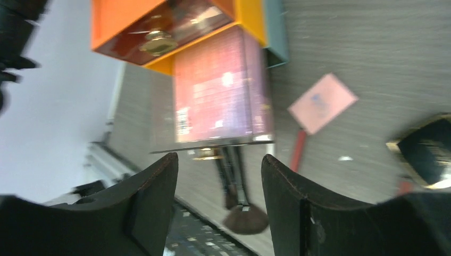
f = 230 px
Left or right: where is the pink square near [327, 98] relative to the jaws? right
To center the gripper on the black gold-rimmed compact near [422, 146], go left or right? right
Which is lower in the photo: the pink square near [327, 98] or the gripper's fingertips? the gripper's fingertips
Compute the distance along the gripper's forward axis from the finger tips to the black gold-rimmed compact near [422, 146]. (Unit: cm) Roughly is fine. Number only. 6
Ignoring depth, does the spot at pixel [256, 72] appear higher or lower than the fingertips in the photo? higher
